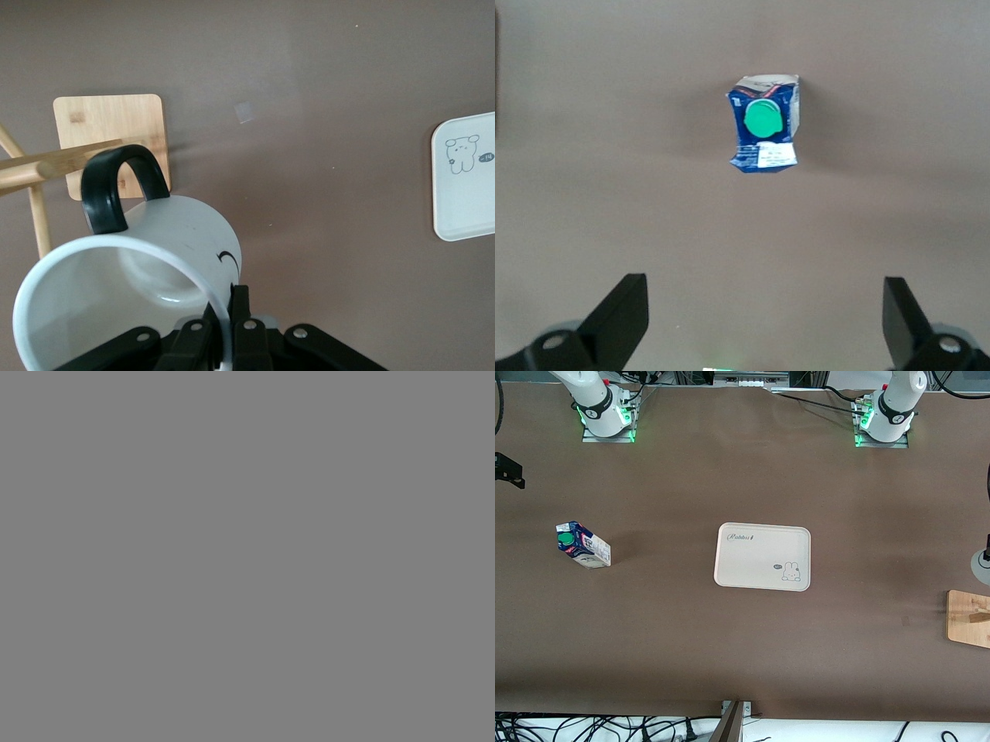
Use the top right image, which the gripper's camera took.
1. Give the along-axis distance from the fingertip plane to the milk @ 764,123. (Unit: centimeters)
Roughly 19.2 centimeters.
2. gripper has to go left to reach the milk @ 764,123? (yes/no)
Yes.
